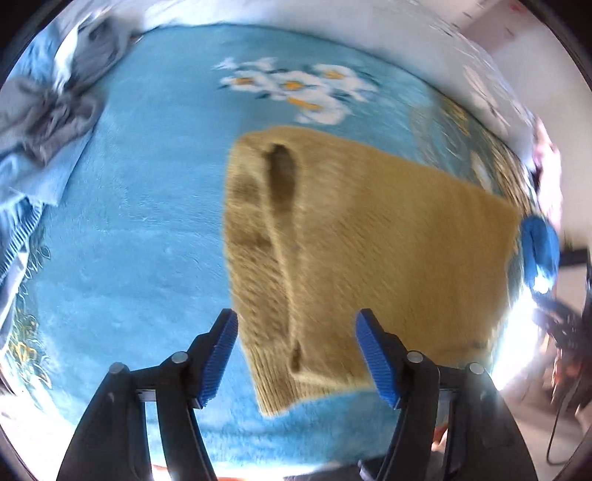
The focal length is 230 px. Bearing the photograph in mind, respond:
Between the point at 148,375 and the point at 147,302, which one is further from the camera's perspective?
the point at 147,302

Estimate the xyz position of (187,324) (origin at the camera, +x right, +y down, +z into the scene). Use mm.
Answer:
(-73, 49, 137)

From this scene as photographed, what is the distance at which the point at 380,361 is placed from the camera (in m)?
0.073

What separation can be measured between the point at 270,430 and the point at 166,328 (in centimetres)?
11.0

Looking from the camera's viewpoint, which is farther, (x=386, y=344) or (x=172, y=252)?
(x=172, y=252)

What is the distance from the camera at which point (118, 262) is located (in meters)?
0.131

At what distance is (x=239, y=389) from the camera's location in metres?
0.137

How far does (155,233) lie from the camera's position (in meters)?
0.142

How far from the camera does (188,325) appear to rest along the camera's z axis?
137 millimetres

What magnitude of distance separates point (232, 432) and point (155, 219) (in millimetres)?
172

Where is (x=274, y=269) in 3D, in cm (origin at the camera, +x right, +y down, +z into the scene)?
(-1.3, 1.2, 14.7)

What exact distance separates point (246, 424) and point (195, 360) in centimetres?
11.3

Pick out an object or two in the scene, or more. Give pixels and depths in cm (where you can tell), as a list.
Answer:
- mustard-yellow fuzzy knit garment [363,236]
- blue floral blanket [147,221]: 14.2 cm

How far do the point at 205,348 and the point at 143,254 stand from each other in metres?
0.103

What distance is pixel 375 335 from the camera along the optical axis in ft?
0.271

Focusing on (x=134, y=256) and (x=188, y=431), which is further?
(x=134, y=256)

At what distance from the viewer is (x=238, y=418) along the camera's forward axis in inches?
5.24

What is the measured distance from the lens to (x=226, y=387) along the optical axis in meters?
0.136
